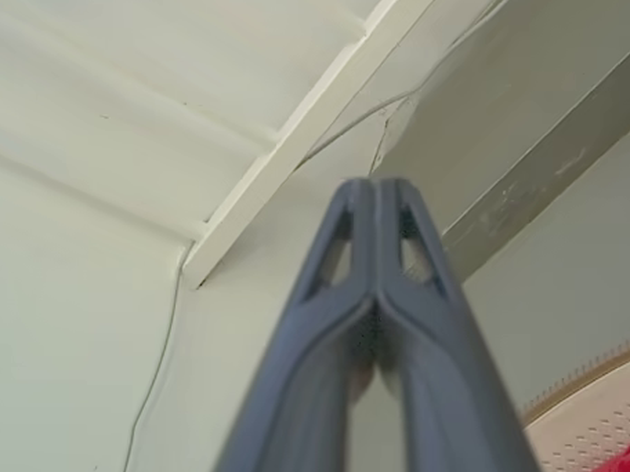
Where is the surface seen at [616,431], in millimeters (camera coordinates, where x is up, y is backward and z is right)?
(-138, -486, 214)

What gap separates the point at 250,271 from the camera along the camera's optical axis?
1058mm

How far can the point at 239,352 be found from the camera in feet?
3.467

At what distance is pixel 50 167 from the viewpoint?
0.901m

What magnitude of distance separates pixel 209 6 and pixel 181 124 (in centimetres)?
18.1

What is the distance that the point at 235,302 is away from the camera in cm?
105.1

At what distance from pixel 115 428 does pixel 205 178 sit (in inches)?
14.44

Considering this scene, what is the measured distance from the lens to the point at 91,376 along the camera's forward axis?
3.179 feet

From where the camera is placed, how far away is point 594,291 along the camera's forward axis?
651 mm

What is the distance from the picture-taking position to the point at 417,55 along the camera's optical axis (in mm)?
1005

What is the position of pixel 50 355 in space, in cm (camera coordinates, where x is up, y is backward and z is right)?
(-15.6, -94.4, -35.0)

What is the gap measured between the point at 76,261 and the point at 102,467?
0.926ft

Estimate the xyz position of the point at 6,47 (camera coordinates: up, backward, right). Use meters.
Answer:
(0.252, -0.899, -0.413)

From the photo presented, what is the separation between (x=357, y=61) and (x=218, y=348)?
49.4cm

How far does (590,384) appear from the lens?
0.453 m

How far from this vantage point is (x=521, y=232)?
0.777m

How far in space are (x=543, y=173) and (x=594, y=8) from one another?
19.2 centimetres

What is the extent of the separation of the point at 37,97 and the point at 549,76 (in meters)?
0.666
